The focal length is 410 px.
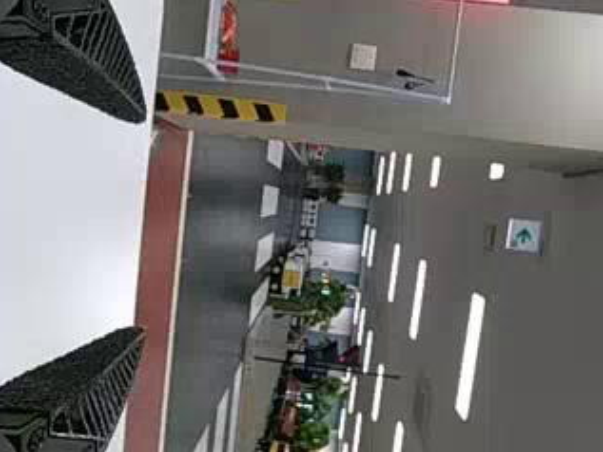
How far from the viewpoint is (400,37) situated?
212.8cm

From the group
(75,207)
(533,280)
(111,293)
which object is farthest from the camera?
(533,280)

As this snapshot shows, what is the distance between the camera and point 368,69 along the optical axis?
2120 mm

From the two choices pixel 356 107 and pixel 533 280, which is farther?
pixel 533 280

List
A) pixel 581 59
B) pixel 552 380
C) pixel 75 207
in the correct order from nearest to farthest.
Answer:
pixel 75 207 < pixel 581 59 < pixel 552 380

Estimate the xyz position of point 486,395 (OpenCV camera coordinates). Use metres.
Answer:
(1.688, 1.557, 3.719)

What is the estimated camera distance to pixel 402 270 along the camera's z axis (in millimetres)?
6776

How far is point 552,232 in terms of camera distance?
2.96 metres

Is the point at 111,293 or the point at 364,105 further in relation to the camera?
the point at 364,105

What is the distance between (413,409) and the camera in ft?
18.01

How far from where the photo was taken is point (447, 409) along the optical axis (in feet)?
15.07

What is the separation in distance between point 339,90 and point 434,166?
175.99 inches

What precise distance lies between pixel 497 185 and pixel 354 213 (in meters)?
5.12

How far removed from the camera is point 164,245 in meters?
2.84

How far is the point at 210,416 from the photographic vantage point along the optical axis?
181.29 inches

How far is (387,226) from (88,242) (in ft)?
24.43

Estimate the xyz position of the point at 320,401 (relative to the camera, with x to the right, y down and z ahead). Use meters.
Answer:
(0.386, 3.534, 8.259)

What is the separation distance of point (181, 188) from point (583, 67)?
8.510 feet

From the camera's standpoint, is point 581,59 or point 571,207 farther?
point 571,207

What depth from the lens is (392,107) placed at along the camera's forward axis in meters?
2.14

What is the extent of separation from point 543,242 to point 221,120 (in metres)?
2.48

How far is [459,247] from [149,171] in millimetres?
3752

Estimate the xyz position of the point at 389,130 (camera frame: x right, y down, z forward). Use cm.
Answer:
(45.9, -50.4, 214.8)
